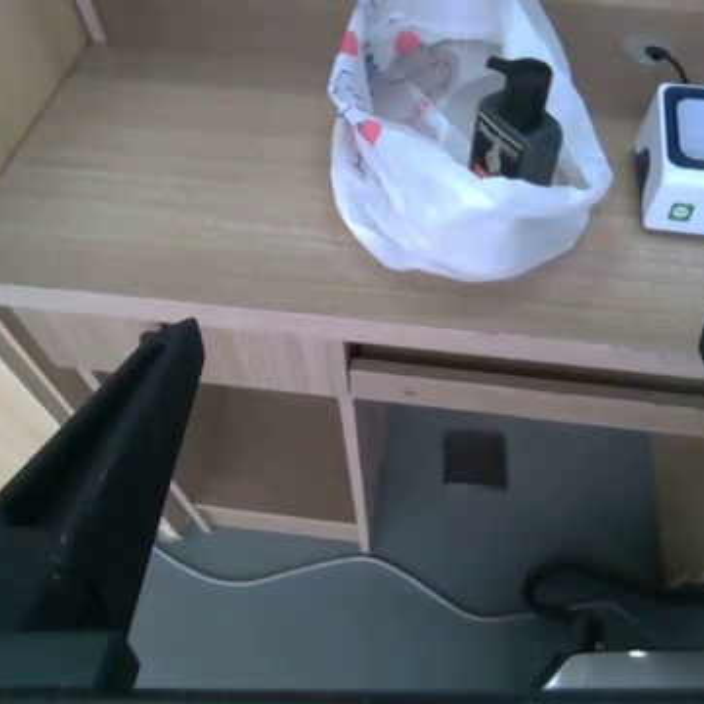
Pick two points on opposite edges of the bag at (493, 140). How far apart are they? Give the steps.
Real span ≈ 21.4 cm
Endpoints: (333, 140), (597, 140)
Span in pixels = 597 - 333 = 264 px
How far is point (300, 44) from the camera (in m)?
0.671
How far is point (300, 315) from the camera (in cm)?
47.9
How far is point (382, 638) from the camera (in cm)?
102.4
